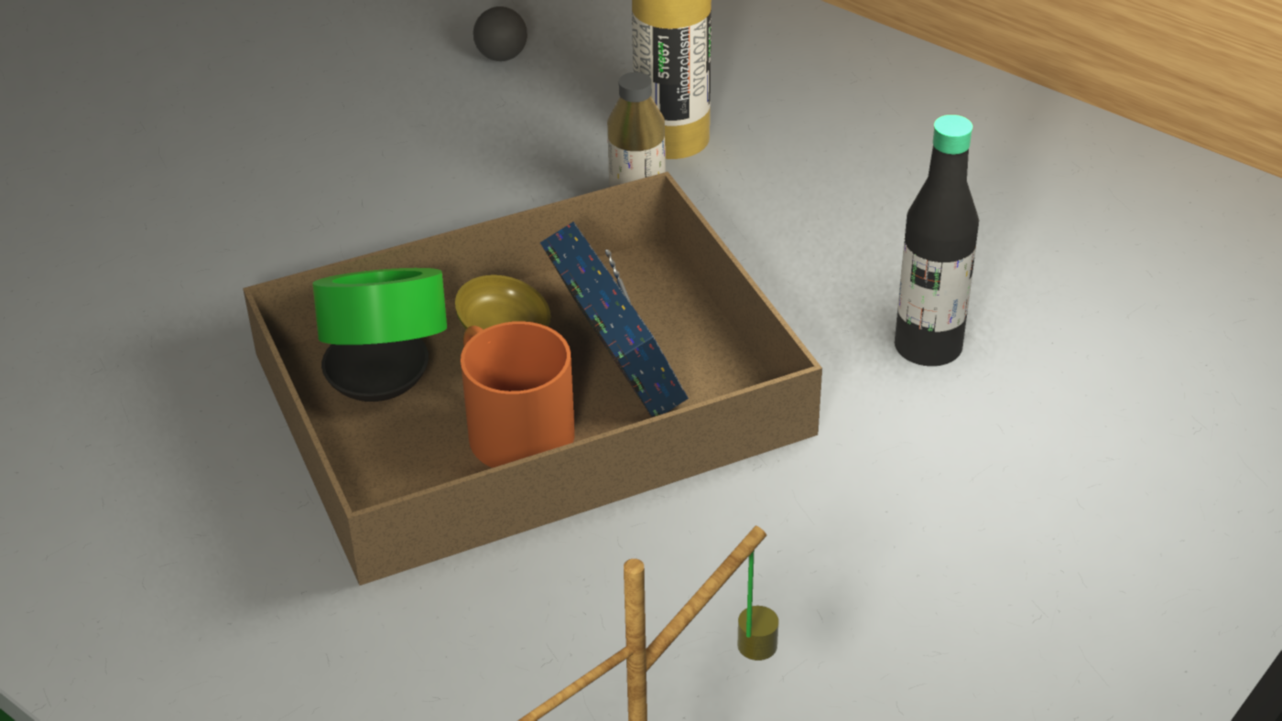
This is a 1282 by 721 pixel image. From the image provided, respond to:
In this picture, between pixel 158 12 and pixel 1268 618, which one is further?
pixel 158 12

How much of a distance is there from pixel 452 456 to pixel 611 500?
14.2cm

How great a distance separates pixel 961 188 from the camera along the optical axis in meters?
1.535

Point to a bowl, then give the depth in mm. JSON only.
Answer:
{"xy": [374, 369], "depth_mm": 1638}

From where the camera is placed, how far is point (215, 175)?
186.9 cm

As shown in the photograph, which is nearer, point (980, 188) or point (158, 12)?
point (980, 188)

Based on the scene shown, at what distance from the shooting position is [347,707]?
1371 millimetres

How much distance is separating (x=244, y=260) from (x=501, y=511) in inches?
17.55

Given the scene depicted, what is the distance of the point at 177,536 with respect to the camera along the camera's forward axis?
4.925ft

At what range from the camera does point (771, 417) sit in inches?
60.60

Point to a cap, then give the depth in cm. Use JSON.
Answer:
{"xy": [759, 634], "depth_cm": 119.1}

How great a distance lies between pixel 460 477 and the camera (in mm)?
1542

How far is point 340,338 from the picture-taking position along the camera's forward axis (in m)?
1.558

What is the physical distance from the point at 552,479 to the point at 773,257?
38.9 cm

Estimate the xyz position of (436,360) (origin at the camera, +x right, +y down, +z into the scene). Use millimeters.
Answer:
(-179, 0, 1651)

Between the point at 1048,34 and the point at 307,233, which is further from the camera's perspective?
the point at 1048,34

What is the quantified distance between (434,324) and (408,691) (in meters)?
0.334

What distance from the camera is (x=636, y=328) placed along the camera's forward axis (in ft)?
5.047

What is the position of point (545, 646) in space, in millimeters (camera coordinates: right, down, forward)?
(-71, 214, 1411)
